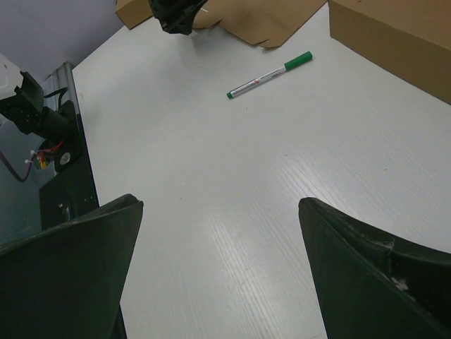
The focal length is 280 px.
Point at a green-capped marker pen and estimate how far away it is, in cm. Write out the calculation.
Pixel: (306, 56)
Edge pixels: (227, 96), (311, 54)
Span in pixels = sqrt((311 - 227)**2 + (96 - 54)**2) = 94 px
True span ~ 14.0 cm
Distance = focal length * true span / span in pixels = 280 * 14.0 / 94 = 41.7 cm
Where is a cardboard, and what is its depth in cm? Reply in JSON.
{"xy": [134, 12], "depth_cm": 67.4}
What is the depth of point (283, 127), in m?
0.386
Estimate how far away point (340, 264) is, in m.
0.100
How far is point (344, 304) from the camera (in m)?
0.096
